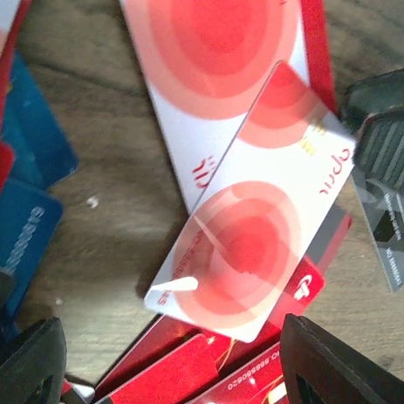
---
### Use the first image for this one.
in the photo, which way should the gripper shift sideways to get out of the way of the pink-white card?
Left.

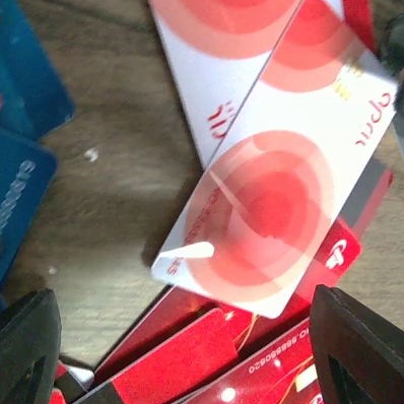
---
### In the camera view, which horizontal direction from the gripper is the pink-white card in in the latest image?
Right.

